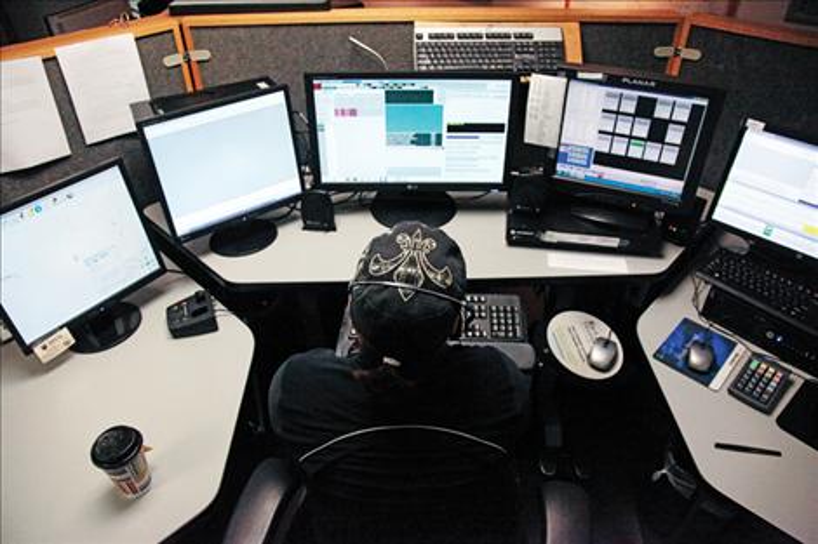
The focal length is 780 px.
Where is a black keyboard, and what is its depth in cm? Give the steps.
Position in the image: (488, 47)
Opposite edges: (415, 47), (563, 49)
Span in the image = sqrt((563 - 415)**2 + (49 - 47)**2) = 148 px
True span ~ 43.0 cm
Depth = focal length * true span / span in the image = 780 * 43.0 / 148 = 226.6 cm
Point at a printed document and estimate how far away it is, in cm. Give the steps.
Position in the image: (103, 84)
Opposite edges: (100, 40), (108, 138)
Span in the image = sqrt((108 - 100)**2 + (138 - 40)**2) = 98 px
True span ~ 25.9 cm
Depth = focal length * true span / span in the image = 780 * 25.9 / 98 = 206.1 cm
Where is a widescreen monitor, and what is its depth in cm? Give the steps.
Position in the image: (411, 132)
Opposite edges: (310, 132), (509, 132)
Span in the image = 509 - 310 = 199 px
True span ~ 53.7 cm
Depth = focal length * true span / span in the image = 780 * 53.7 / 199 = 210.5 cm
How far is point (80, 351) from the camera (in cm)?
189.1
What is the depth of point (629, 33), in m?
2.28
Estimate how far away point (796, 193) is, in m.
1.84
